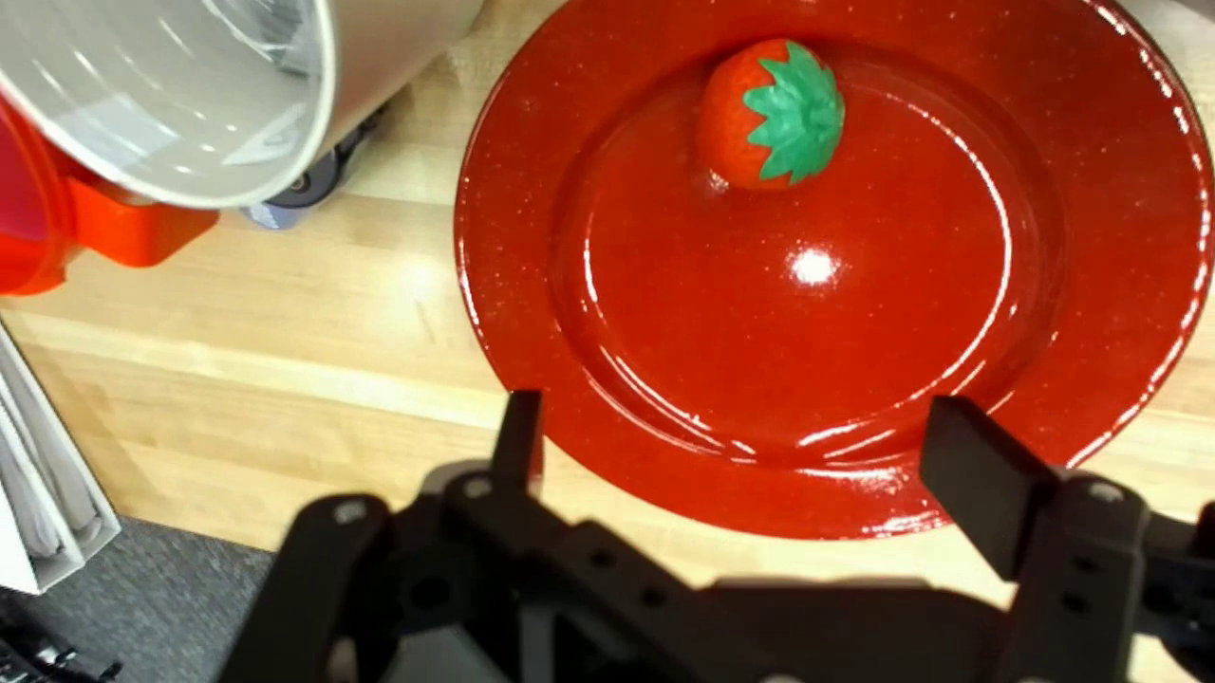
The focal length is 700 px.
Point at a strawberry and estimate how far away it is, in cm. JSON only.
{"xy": [770, 126], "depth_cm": 19.6}
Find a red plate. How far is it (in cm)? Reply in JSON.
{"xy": [740, 325], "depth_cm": 28.1}
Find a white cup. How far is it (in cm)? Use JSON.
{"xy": [196, 93], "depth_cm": 19.3}
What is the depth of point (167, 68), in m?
0.191
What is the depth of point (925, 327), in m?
0.263
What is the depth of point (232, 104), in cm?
19.5
